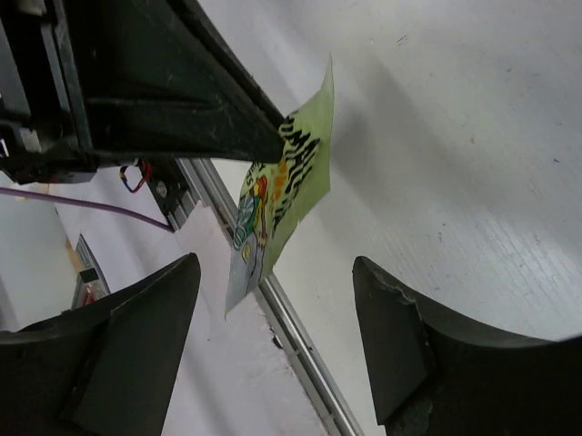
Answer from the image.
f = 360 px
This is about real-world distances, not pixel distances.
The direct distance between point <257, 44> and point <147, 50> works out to 152mm.
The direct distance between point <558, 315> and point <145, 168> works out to 421mm.
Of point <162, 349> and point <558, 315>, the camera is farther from point <558, 315>.
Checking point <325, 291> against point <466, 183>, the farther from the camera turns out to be point <325, 291>.
